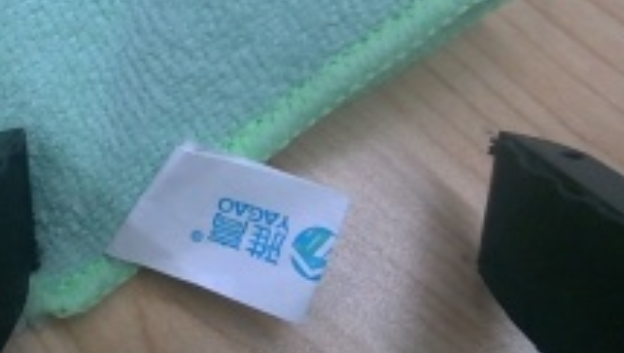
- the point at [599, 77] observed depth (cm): 12.8
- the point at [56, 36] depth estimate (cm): 9.0
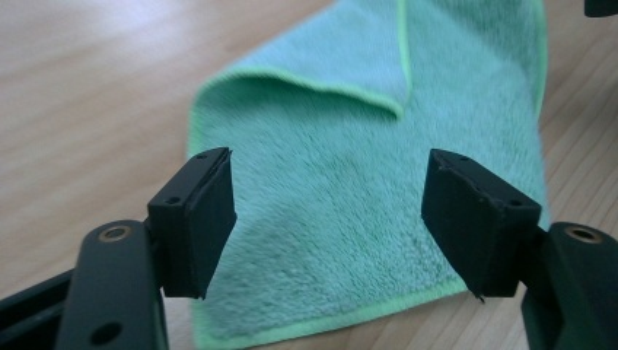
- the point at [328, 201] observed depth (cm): 15.0
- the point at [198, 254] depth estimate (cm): 7.6
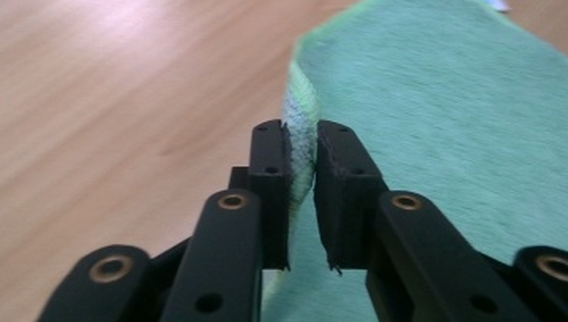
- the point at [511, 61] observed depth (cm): 20.8
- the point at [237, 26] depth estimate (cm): 22.1
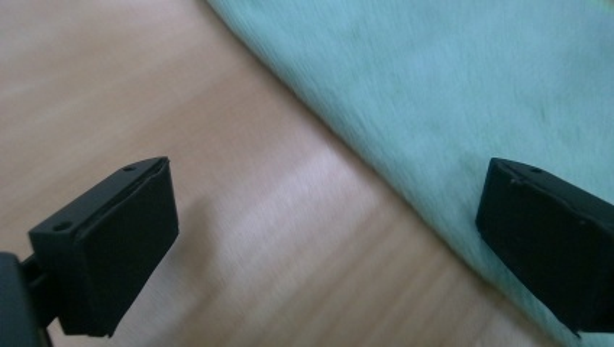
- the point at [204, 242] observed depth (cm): 10.3
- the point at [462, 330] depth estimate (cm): 9.4
